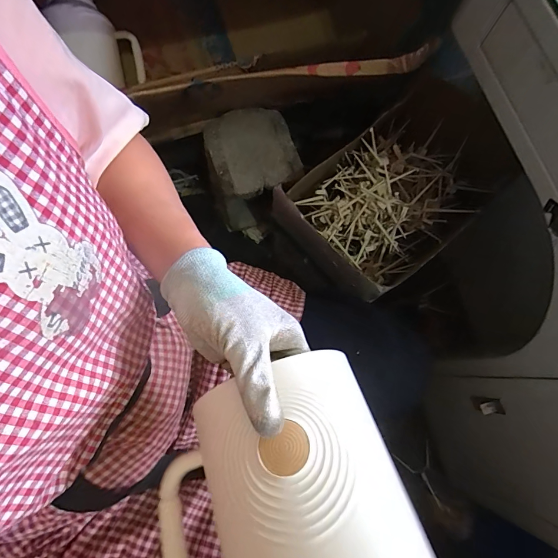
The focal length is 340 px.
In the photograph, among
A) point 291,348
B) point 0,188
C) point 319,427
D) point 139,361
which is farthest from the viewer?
point 139,361

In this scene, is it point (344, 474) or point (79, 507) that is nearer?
point (344, 474)

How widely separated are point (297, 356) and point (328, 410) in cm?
4.2

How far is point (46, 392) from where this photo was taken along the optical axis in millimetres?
212

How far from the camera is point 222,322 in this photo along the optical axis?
0.768 feet

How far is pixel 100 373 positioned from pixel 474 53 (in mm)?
549

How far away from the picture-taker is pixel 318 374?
0.246 metres

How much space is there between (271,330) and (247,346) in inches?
1.17

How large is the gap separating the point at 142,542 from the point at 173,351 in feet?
0.628

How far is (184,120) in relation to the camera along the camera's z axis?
0.739m

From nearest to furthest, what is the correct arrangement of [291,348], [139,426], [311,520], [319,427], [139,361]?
[311,520], [319,427], [291,348], [139,361], [139,426]

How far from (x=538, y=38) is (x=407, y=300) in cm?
68.0

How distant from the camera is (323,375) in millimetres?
247

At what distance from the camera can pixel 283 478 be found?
8.21 inches

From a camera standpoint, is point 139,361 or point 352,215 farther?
point 352,215

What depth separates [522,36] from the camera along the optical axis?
0.386 m

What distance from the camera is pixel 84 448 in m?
0.281

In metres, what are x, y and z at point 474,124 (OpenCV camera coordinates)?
(0.374, -0.295, 0.652)

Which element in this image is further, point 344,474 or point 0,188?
point 344,474

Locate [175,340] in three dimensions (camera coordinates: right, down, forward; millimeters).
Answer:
(-111, 66, 364)

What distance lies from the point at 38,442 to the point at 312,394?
0.173 metres

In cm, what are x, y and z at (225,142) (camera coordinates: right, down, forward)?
(-11.7, -29.6, 73.9)

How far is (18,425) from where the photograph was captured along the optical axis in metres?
0.194
